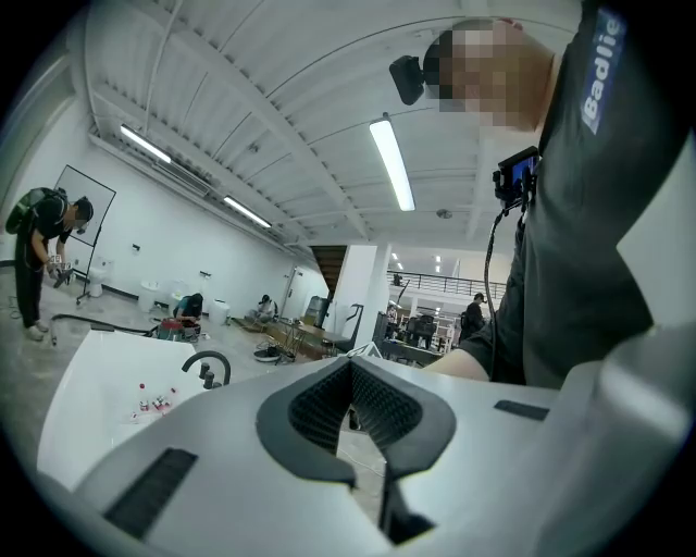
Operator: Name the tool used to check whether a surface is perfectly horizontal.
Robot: A spirit level.
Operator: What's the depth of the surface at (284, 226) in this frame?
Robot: The depth is 4.14 m.
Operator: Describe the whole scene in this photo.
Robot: A wide fisheye view shows a large white room with long ceiling lights, where several people are working among white fixtures and equipment. A person in a dark shirt with a head-mounted device stands close by on the right, and a gripper with black textured jaws fills the foreground. A white basin with small red and white items in it sits on the left.
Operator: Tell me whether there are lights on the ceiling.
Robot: Yes, there are long lights on the ceiling.
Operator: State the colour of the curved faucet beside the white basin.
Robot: The faucet is black.
